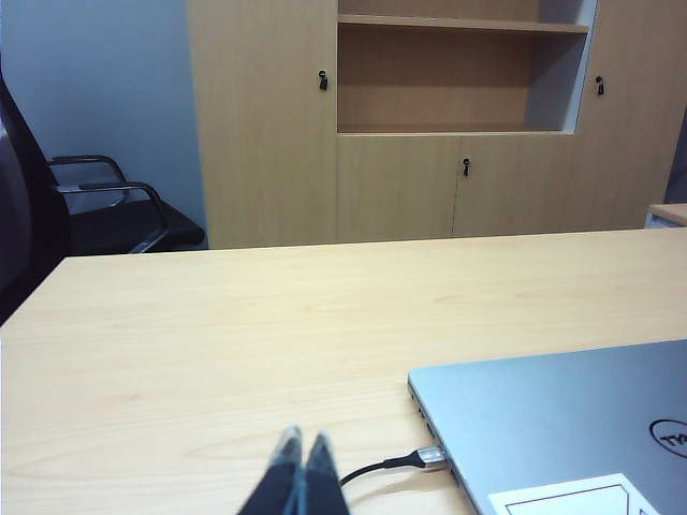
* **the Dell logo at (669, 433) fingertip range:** 0.345 meters
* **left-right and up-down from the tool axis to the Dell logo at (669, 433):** right: 0.227 meters, down: 0.191 meters
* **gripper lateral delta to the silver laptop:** right: 0.127 meters
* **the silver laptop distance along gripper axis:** 0.183 meters
